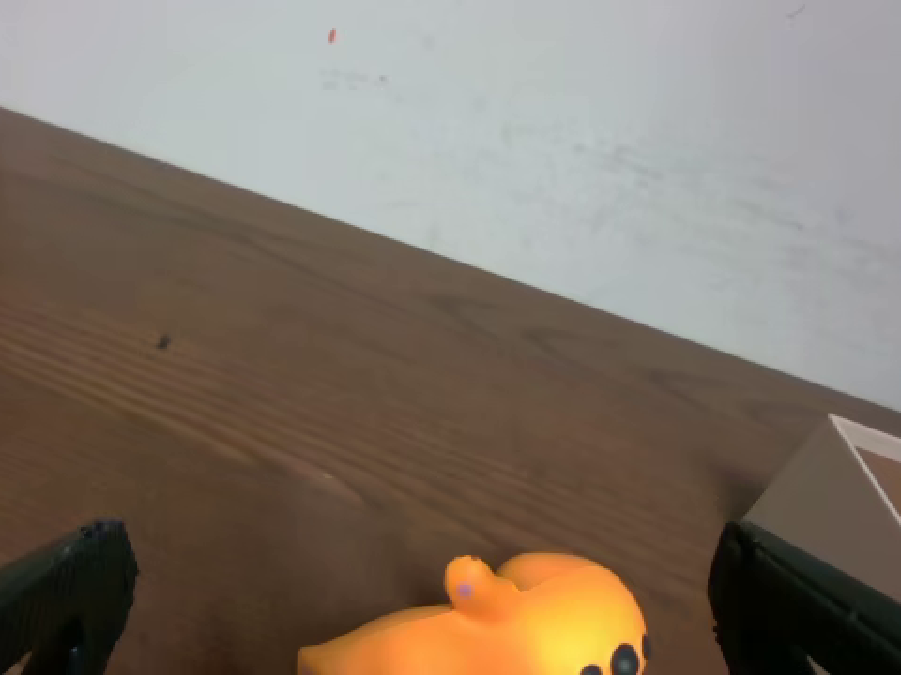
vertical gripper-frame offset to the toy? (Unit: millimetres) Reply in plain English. A correction of 110 mm down.
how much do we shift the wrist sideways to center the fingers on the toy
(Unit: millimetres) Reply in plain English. Something like 47 mm to the right.
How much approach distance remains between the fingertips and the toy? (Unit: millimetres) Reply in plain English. Estimated 77 mm.
